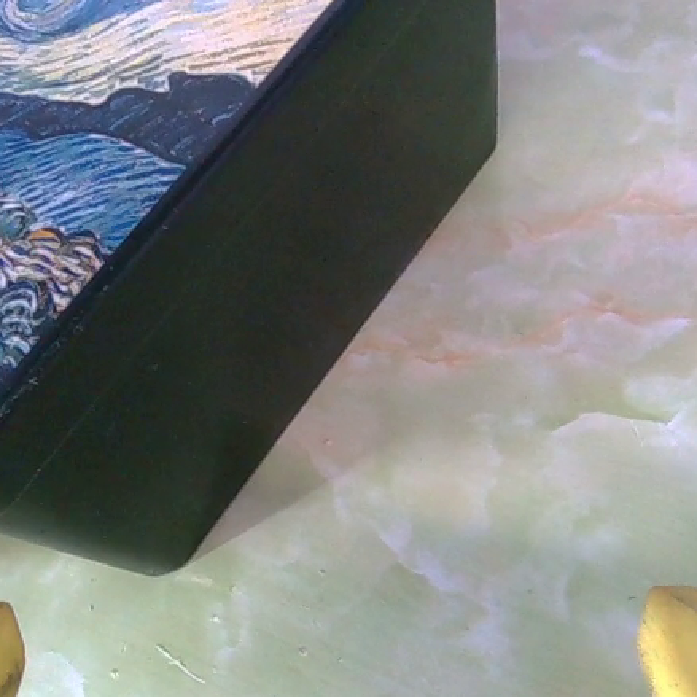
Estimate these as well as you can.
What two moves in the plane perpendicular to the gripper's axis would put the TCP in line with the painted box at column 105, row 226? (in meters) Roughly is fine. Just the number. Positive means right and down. [-0.04, -0.05]
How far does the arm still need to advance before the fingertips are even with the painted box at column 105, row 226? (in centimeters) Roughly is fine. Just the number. 3
